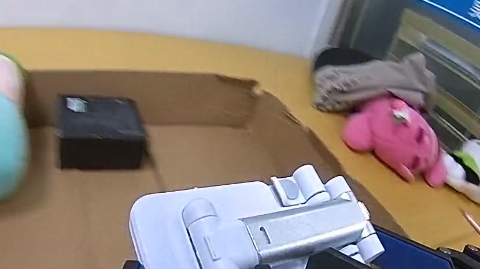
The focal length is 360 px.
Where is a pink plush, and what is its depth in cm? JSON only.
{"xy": [392, 135], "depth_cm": 54.7}
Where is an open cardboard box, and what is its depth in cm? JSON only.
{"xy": [242, 109], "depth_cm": 52.3}
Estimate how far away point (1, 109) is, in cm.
27.8
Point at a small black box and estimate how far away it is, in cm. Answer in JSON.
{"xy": [99, 133], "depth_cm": 36.3}
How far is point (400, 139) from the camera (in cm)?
53.5
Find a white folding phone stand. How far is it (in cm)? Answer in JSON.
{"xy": [195, 232], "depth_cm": 12.4}
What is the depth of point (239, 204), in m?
0.144
